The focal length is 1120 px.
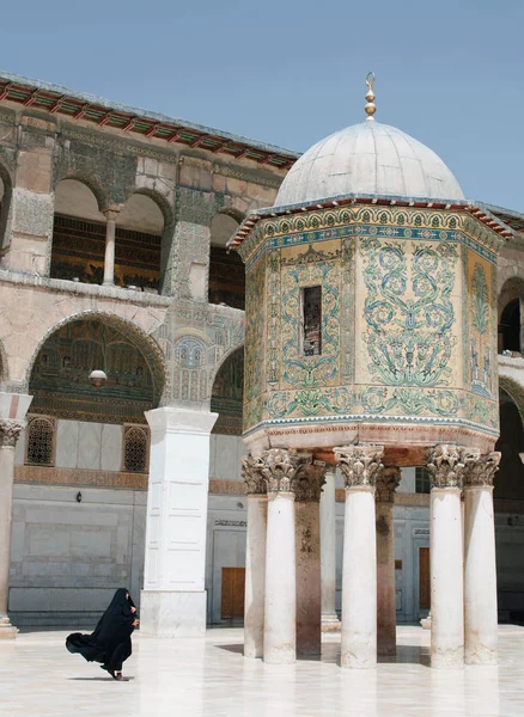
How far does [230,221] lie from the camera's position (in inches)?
835

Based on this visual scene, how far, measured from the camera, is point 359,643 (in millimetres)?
11195

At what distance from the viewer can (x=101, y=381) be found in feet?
60.2

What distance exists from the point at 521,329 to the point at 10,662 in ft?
41.0

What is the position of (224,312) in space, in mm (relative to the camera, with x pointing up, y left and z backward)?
(747, 612, -18172)

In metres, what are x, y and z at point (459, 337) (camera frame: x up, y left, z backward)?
(0.22, -2.12, -12.02)

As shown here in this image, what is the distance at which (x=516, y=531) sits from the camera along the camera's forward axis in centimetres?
2619

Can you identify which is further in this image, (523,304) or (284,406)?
(523,304)

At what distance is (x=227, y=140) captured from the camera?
18.2 metres

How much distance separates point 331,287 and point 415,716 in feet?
17.2

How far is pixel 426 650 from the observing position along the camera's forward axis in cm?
1422

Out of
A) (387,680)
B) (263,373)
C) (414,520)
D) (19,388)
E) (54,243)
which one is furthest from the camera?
(414,520)

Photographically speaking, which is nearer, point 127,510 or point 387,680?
point 387,680

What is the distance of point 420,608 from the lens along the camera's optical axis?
24.2 meters

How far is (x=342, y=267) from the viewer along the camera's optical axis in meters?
12.1

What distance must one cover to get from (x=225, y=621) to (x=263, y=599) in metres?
9.17

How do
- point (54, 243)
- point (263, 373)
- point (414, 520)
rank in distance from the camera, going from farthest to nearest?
point (414, 520), point (54, 243), point (263, 373)

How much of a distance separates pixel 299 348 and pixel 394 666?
3549 millimetres

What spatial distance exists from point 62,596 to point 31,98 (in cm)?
877

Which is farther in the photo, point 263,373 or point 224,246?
point 224,246

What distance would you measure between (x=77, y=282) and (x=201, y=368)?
7.86 ft

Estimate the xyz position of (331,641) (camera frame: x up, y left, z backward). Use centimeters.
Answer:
(-407, -101, -1611)

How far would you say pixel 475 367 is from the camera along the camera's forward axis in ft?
40.5
